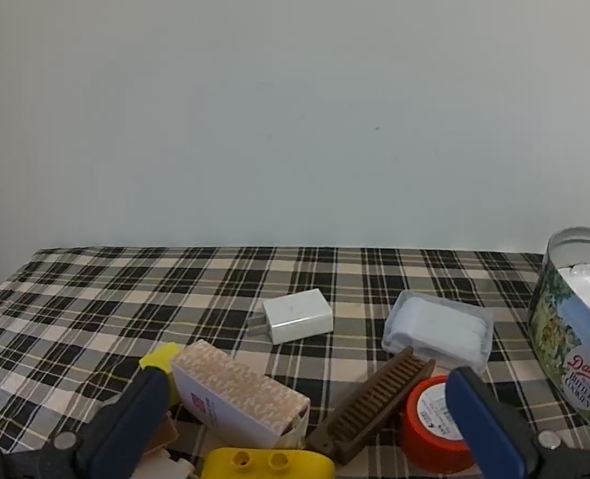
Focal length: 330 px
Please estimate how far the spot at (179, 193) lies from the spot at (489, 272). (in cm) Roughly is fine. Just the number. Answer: 37
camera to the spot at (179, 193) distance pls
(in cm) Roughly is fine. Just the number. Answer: 39
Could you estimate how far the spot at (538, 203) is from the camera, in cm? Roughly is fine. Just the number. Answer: 33
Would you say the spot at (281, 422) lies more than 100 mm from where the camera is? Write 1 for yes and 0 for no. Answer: 1
